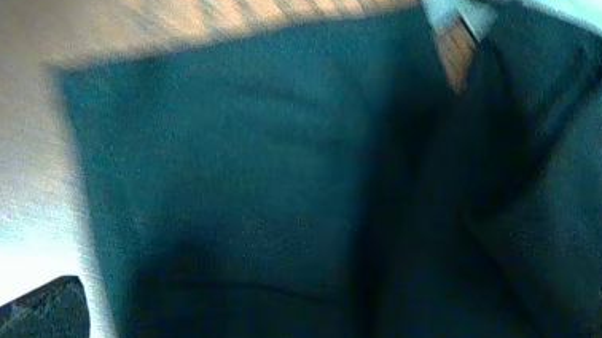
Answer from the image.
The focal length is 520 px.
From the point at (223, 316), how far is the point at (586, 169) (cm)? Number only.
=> 14
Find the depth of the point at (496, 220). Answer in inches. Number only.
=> 7
